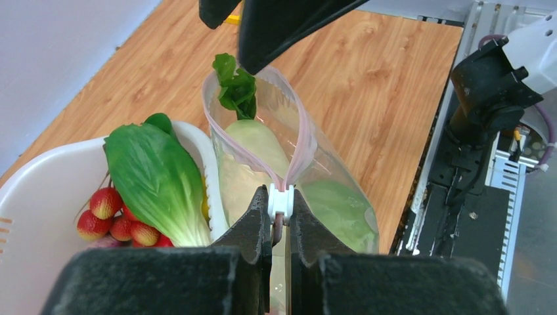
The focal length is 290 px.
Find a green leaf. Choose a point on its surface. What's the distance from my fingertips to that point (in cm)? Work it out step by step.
Where the fingertips would meet: pixel (281, 193), depth ≈ 14.9 cm
Green leaf: pixel (155, 174), depth ≈ 31.8 cm
Forward = object depth - fingertip depth = 31.8 - 14.9 = 16.9 cm
Right of the fingertips ≈ -14.2 cm
Down from the fingertips ≈ -0.1 cm
Straight-line distance = √(forward² + right² + down²) = √(16.9² + (-14.2)² + (-0.1)²) = 22.1 cm
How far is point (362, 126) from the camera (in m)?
0.473
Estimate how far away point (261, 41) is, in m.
0.129
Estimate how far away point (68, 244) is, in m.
0.397
